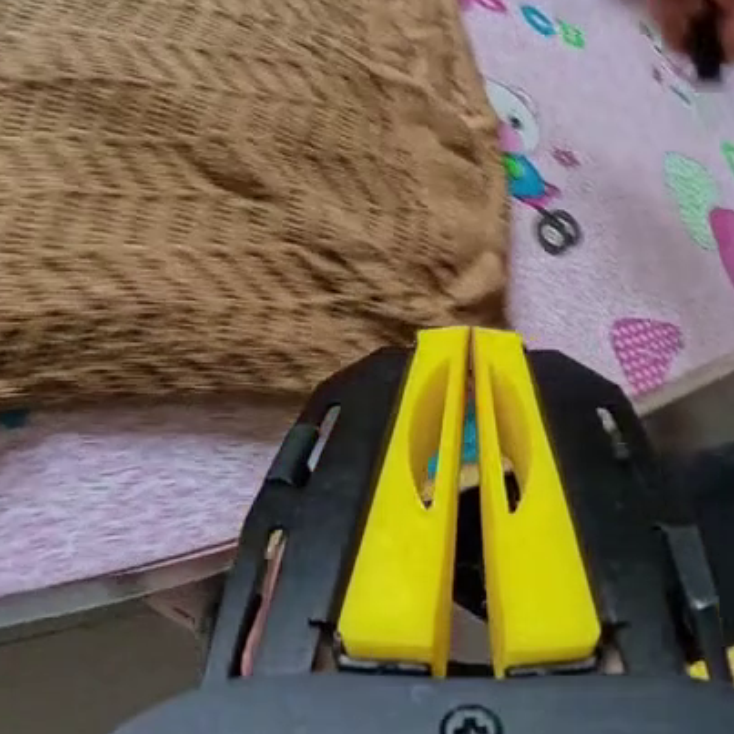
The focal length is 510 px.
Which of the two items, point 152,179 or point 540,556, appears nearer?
point 540,556

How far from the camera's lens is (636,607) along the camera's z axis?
0.060 meters

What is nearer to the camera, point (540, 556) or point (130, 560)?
point (540, 556)

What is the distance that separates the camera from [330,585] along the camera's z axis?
72mm

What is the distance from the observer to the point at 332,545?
0.077m

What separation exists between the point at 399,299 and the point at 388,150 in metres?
0.100

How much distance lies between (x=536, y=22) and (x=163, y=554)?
0.572m

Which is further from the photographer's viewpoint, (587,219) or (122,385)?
(587,219)

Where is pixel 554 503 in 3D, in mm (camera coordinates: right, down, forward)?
(30, 23, 77)

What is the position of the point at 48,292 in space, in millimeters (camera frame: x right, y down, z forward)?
(-143, -30, 208)

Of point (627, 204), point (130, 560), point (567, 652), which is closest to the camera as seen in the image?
point (567, 652)

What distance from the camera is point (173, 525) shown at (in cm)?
22.5

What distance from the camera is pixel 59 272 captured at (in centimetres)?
21.4

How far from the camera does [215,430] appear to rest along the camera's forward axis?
9.51 inches

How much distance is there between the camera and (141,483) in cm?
22.3

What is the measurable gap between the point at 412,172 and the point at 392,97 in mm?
60

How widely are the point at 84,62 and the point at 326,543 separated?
0.284m

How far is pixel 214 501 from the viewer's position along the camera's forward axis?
9.21 inches

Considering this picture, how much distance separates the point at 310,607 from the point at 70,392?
192 millimetres

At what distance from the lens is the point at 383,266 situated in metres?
0.279

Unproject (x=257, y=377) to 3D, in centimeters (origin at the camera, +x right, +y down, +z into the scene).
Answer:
(-5.2, 0.5, 24.1)

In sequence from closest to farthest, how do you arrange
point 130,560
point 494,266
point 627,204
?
point 130,560 < point 494,266 < point 627,204

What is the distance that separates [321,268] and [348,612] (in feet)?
0.705
